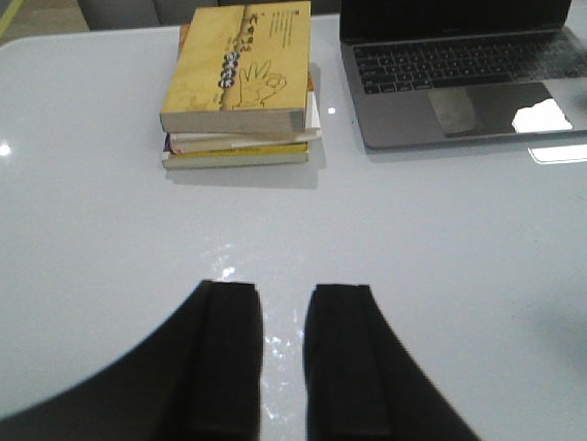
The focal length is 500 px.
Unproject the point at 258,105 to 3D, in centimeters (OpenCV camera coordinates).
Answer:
(-3.4, -11.2, 49.0)

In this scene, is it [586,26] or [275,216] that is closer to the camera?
[275,216]

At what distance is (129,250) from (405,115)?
12.93 inches

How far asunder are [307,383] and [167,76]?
0.617 metres

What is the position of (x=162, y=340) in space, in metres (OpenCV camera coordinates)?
(-0.023, 0.021, 0.090)

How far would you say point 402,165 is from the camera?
1.729 ft

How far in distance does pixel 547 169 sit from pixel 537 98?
108 millimetres

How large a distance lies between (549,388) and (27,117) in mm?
603

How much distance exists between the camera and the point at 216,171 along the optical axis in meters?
0.530

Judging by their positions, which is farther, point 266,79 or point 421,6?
point 421,6

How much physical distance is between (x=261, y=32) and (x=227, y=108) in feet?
0.475

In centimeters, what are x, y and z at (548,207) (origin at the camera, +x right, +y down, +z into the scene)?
(23.9, -1.3, 48.2)

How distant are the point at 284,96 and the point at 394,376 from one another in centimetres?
43.9

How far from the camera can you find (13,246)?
1.550 ft

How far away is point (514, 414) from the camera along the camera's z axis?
0.360 meters

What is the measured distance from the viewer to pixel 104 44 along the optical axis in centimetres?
70.5

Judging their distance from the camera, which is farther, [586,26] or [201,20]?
[586,26]

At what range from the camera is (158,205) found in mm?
501

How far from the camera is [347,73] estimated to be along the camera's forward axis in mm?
623

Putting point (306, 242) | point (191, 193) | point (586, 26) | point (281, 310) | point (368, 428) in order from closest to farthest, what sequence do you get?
point (368, 428) < point (281, 310) < point (306, 242) < point (191, 193) < point (586, 26)

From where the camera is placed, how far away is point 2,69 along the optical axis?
0.673 metres

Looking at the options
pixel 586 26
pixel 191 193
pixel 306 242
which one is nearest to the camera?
pixel 306 242

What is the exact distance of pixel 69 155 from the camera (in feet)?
1.820
